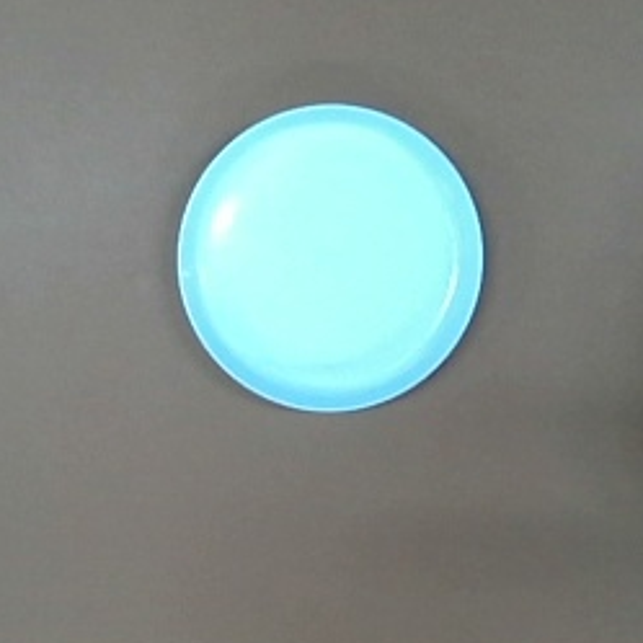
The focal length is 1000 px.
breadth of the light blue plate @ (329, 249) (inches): 7
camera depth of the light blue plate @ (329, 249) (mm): 623
